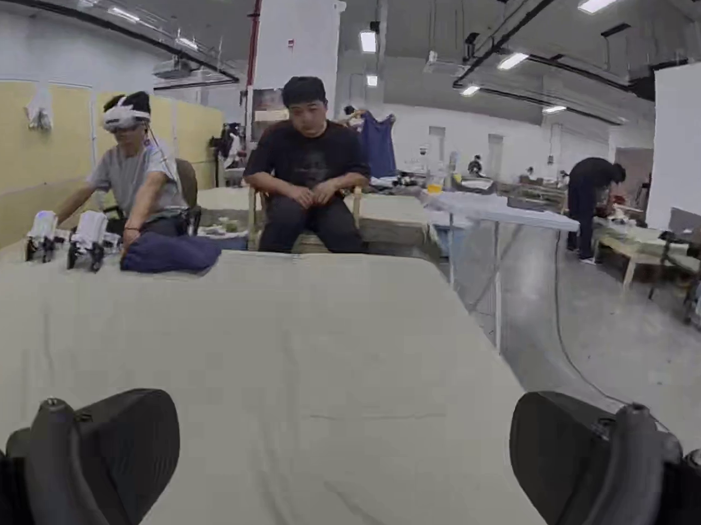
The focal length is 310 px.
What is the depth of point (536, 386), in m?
1.12
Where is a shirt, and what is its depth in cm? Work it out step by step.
Location: (299, 159)
Edge pixels: (252, 153), (362, 156)
Apparent size = sqrt((362 - 252)^2 + (156 - 153)^2) = 110 px
Actual size: about 54.8 cm
Depth = focal length * actual size / apparent size = 310 * 54.8 / 110 = 154.4 cm
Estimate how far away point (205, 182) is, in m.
3.19
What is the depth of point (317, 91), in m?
1.25
